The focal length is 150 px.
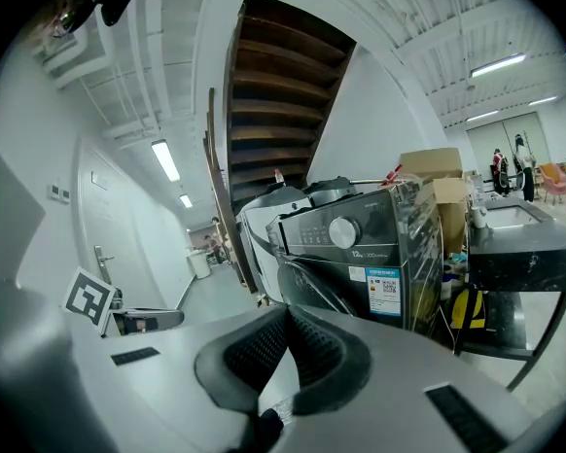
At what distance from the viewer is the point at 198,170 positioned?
3198mm

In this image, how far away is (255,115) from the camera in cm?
133.3

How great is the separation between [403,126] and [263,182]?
1.921 meters

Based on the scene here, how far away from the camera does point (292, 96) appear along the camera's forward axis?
4.530ft

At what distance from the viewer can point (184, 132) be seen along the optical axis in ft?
6.321

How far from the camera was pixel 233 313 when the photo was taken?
65.15 inches

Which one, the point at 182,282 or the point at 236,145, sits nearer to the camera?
the point at 236,145

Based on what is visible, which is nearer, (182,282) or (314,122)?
(314,122)

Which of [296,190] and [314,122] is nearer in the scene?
[296,190]

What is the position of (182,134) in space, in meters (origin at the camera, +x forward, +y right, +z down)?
(1.945, -1.650, -1.519)

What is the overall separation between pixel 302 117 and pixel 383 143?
39.61 inches

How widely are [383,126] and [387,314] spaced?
1.872 meters

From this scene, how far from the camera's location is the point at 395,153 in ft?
4.168

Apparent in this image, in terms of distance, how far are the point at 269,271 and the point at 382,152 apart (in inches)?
67.79

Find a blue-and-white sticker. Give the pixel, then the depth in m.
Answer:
[384,289], 0.246 m

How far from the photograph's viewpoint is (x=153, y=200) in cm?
263.2

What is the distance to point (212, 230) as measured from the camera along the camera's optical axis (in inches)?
184.63

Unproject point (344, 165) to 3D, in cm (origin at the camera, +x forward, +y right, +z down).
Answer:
(179.8, 81.4, -81.1)
